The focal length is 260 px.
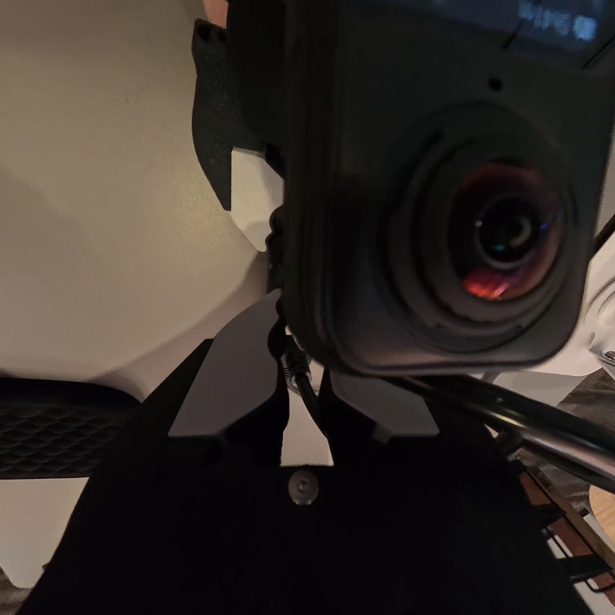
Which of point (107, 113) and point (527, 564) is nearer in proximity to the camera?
point (527, 564)

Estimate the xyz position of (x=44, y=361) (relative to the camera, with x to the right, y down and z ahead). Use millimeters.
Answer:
(-222, 45, 217)

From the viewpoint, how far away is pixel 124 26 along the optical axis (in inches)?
5.09

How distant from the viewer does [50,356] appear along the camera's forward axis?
0.216m

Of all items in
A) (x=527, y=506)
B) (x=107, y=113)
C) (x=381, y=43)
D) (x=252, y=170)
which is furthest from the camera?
(x=107, y=113)

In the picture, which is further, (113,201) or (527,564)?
(113,201)

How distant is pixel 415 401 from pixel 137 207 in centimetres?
19.7

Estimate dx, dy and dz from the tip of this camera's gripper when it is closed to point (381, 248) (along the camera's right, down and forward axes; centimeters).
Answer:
(1.0, -0.1, -11.4)

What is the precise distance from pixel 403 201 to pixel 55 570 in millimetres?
79

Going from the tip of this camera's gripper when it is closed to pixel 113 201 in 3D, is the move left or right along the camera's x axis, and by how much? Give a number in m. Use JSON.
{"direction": "left", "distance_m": 0.124}

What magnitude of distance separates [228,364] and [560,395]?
50.8 centimetres

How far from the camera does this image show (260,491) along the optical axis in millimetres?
49

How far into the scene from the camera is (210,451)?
0.061 m

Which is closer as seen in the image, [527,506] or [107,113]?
[527,506]

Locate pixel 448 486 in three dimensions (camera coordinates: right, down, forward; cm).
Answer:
(2.9, 3.7, 5.4)

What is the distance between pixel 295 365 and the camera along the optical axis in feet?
0.561

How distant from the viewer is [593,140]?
0.034 m

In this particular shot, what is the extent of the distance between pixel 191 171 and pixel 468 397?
18.8 centimetres

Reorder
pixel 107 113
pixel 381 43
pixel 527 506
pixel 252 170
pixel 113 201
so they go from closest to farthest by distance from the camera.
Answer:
1. pixel 381 43
2. pixel 527 506
3. pixel 252 170
4. pixel 107 113
5. pixel 113 201

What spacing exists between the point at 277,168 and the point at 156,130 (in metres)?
0.098

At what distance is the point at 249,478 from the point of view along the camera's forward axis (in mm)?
52

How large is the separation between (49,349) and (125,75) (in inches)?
8.29

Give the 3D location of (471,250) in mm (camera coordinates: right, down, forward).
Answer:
(20, -7, 32)

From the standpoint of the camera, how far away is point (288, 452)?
0.345 m

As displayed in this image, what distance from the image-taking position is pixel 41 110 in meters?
0.140

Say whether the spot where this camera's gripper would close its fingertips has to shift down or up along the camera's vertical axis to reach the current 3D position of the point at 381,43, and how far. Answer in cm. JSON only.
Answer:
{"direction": "up", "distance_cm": 2.3}

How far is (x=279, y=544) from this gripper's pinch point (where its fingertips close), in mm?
112
